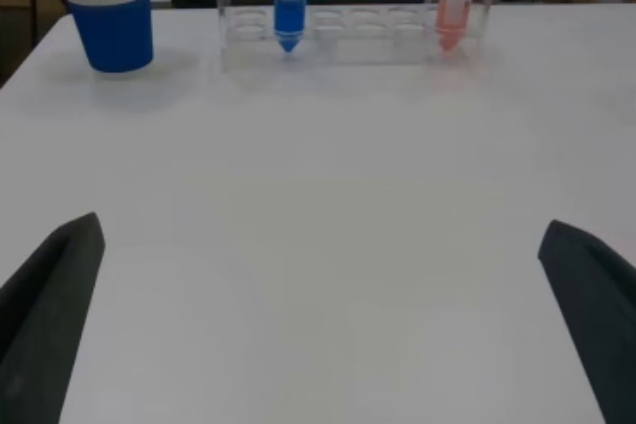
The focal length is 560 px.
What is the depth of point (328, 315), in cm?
29.5
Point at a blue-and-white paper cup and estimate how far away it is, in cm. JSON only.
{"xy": [118, 33], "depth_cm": 47.3}
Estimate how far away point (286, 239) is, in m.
0.34
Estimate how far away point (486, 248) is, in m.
0.33
